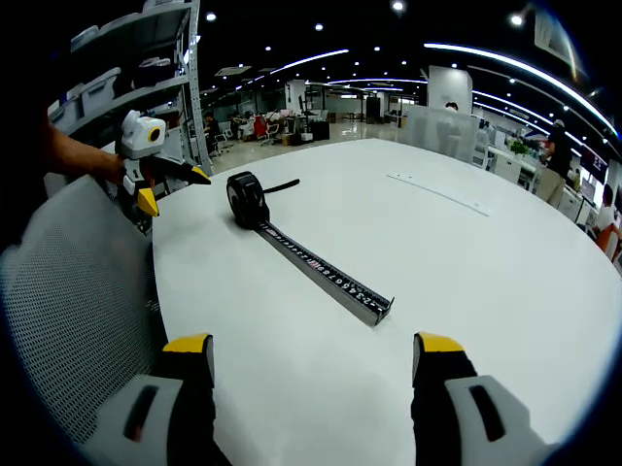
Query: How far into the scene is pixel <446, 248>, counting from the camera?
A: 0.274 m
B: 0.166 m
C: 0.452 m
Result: A
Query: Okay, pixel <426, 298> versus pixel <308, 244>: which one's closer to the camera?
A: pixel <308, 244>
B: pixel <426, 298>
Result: B
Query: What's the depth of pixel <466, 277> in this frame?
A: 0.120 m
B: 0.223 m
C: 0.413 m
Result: B
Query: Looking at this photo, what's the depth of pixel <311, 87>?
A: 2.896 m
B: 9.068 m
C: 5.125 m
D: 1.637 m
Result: C
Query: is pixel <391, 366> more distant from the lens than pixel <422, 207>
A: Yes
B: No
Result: B
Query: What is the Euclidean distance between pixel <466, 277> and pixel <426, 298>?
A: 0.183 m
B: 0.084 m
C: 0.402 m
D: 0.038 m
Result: B
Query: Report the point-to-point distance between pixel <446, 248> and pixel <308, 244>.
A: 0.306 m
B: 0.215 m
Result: B
